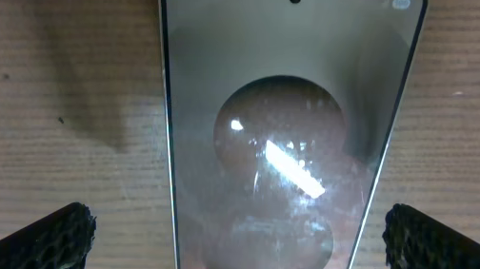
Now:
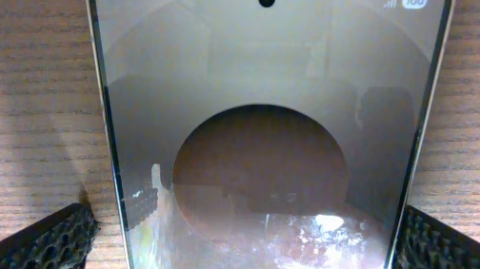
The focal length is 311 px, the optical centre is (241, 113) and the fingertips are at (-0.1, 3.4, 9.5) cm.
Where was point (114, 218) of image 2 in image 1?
[159, 164]
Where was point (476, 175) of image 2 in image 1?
[438, 134]
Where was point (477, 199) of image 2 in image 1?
[438, 152]
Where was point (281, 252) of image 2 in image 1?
[291, 189]
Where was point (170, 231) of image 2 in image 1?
[206, 174]
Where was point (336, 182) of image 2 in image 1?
[336, 136]
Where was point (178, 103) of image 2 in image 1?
[220, 74]
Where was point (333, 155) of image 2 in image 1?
[335, 115]
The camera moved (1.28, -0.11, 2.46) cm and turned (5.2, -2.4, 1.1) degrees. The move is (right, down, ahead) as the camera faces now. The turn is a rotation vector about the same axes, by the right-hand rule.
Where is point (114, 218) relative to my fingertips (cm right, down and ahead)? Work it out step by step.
In image 1: (159, 164)
Lens distortion: small
Corrected for the turn = (159, 164) rotated by (-5.2, 2.4, -1.1) degrees = (173, 194)
Shift in x = 173 - 114 = 59 px
Pixels from centre = 173 - 241 = -68 px
Depth = (focal length * move right - pixels from centre * move ahead) / shift = (311 * 1.28 - (-68) * 2.46) / 59 = (398.08 - (-167.28)) / 59 = 565.36 / 59 = 9.6 cm
Right of the camera = (x - centre x) * depth / focal length = (114 - 241) * 9.6 / 311 = -3.9 cm
Down from the camera = (y - centre y) * depth / focal length = (218 - 113) * 9.6 / 311 = 3.2 cm
From the fingertips = (right, down, depth) - fingertips = (-3.9, 3.2, 9.6) - (-0.1, 3.4, 9.5) = (-3.8, -0.2, 0.1) cm
Between the fingers? maybe
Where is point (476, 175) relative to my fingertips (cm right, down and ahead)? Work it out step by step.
In image 1: (438, 134)
Lens distortion: small
Corrected for the turn = (438, 134) rotated by (-5.2, 2.4, -1.1) degrees = (460, 160)
Shift in x = 460 - 476 = -16 px
Pixels from centre = 460 - 241 = 219 px
Depth = (focal length * move right - pixels from centre * move ahead) / shift = (311 * 1.28 - 219 * 2.46) / (-16) = (398.08 - 538.74) / (-16) = -140.66 / (-16) = 8.8 cm
Right of the camera = (x - centre x) * depth / focal length = (476 - 241) * 8.8 / 311 = 6.6 cm
Down from the camera = (y - centre y) * depth / focal length = (175 - 113) * 8.8 / 311 = 1.8 cm
From the fingertips = (right, down, depth) - fingertips = (6.6, 1.8, 8.8) - (-0.1, 3.4, 9.5) = (6.7, -1.6, -0.7) cm
Between the fingers? no
